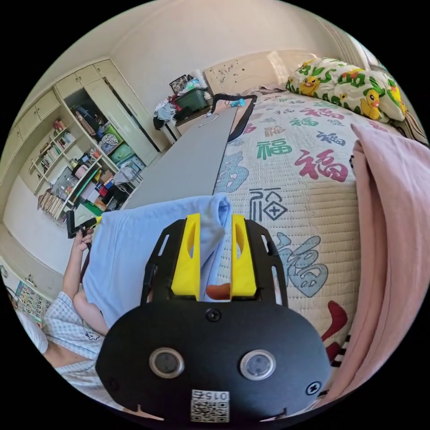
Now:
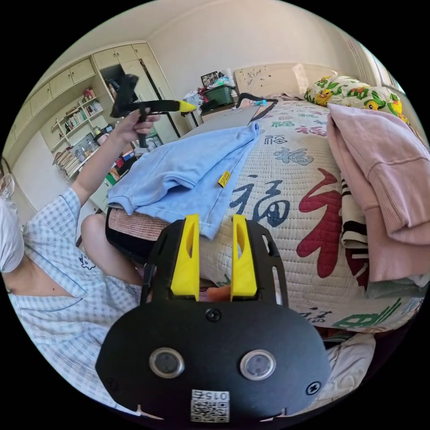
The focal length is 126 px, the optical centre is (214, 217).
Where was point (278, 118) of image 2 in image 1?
[265, 131]
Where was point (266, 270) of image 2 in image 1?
on the gripper
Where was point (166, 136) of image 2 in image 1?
[145, 154]
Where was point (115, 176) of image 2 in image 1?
[101, 207]
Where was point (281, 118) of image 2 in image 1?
[268, 131]
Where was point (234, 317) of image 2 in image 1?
on the gripper
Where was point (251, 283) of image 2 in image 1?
on the gripper
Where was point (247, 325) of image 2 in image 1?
on the gripper
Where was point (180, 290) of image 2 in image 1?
on the gripper
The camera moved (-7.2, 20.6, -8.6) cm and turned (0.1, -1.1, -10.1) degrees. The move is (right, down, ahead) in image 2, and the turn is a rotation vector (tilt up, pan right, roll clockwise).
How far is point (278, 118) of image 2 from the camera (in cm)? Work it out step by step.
Match in image 1: (265, 131)
Lens distortion: too large to triangulate
Depth ≈ 43.1 cm
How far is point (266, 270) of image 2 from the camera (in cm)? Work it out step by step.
Match in image 1: it moves with the camera, so can't triangulate
Depth ≈ 6.8 cm
